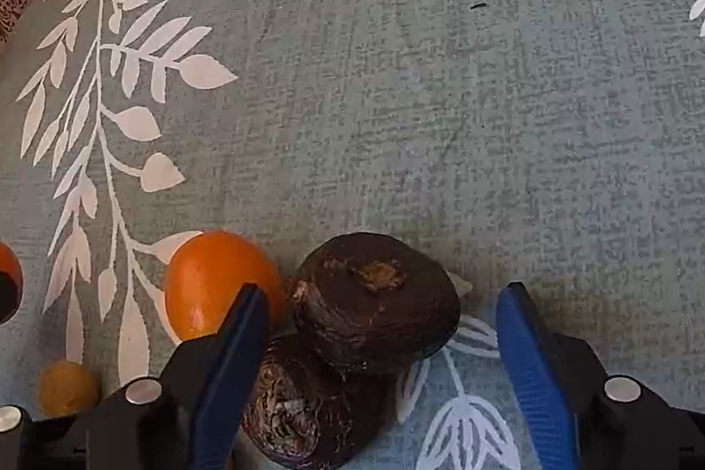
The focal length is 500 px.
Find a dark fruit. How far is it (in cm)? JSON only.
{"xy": [373, 302], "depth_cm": 10.9}
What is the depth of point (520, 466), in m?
0.104
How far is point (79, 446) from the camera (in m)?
0.064
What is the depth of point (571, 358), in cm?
8.5
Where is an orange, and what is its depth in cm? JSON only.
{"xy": [206, 273], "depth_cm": 12.9}
